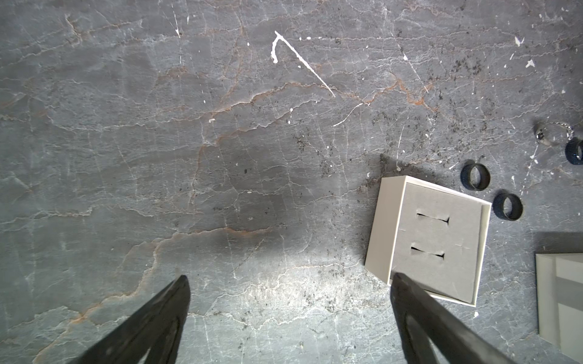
Prompt: Is the box at (x=430, y=224) to the gripper's left or to its right?
Response: right

Prompt: How far past the fingertips, in the pointing direction, is the box at (x=430, y=224) (inches)? No need to be exact. Digits only.
Response: 2

